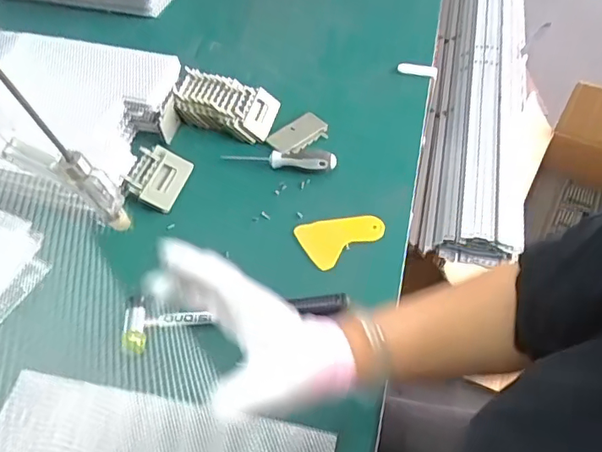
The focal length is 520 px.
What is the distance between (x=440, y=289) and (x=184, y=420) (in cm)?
27.6

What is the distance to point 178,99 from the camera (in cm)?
74.9

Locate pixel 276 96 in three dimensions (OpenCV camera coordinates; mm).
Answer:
(-36, -194, 784)

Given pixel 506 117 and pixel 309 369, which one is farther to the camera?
pixel 506 117

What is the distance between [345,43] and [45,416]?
0.74 metres

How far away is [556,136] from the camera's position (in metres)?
1.22

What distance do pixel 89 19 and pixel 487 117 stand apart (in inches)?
32.86

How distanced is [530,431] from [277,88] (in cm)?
59.9

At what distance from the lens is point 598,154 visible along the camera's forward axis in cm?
122.2

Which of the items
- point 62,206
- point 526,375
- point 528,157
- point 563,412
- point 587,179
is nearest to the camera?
point 563,412

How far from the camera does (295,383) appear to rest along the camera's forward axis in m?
0.37

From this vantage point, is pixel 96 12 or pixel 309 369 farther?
pixel 96 12

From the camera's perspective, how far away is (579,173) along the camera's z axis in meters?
1.24

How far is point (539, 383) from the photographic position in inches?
12.47

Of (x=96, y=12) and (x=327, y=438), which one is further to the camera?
(x=96, y=12)

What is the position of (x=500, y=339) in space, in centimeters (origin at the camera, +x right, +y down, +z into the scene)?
(16.6, 9.5, 43.5)

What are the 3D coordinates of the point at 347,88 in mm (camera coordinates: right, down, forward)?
(69, -207, 785)

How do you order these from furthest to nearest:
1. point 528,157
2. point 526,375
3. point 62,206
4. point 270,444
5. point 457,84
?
point 528,157 > point 457,84 > point 62,206 > point 270,444 > point 526,375

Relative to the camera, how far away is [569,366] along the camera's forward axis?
0.979 ft

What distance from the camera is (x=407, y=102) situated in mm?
819

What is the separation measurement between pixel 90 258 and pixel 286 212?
243 mm

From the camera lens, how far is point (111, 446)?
50.1 centimetres

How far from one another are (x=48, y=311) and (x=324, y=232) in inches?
12.93
